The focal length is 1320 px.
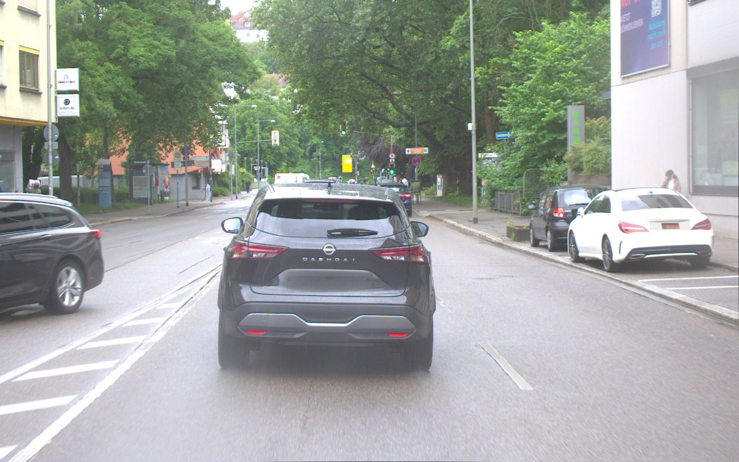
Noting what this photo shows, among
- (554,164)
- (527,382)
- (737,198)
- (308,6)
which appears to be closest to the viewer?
(527,382)

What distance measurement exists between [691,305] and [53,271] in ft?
27.7

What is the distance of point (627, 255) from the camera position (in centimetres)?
2229

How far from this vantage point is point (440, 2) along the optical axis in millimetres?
68400

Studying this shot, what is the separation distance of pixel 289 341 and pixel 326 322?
32 centimetres

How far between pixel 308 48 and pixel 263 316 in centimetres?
6720

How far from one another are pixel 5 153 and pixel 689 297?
109ft

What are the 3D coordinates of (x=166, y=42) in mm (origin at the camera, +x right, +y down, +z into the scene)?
(-9348, -8515, 61362)

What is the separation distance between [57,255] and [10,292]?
3.51 ft

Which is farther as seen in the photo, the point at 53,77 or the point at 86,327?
the point at 53,77

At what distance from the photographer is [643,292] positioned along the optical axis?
65.4 feet

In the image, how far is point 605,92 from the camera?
158 feet

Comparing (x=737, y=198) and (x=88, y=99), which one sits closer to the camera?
(x=737, y=198)

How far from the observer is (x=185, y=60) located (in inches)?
2496

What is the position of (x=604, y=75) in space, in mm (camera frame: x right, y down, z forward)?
(9077, -5732, 50415)

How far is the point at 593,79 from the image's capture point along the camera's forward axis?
50.5m

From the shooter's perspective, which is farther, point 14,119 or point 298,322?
point 14,119

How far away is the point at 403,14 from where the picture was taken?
70.2 m

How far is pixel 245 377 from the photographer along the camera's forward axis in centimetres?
1016

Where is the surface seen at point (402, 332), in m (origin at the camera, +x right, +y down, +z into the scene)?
(0.27, 0.81, 10.13)

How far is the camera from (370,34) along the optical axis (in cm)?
7117

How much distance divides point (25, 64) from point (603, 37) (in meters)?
21.6

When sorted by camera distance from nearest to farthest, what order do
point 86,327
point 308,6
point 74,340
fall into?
point 74,340 → point 86,327 → point 308,6
